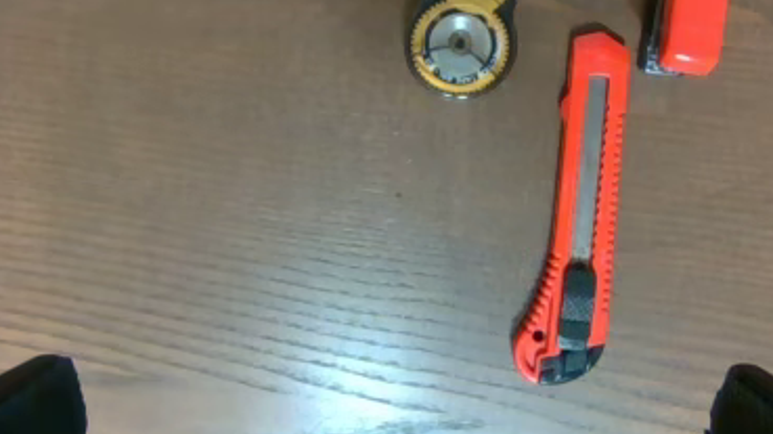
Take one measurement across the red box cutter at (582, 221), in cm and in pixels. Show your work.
Physical size ~ 14.5 cm
Edges: (552, 381), (618, 42)
Size in pixels = sqrt((618 - 552)**2 + (381 - 42)**2) = 345 px
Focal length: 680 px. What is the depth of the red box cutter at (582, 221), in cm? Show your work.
Distance = focal length * physical size / size in pixels = 680 * 14.5 / 345 = 28.6 cm
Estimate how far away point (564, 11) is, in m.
0.293
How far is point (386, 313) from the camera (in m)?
0.299
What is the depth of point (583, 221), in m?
0.284
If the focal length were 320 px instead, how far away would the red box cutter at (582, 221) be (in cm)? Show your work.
Distance = focal length * physical size / size in pixels = 320 * 14.5 / 345 = 13.4 cm
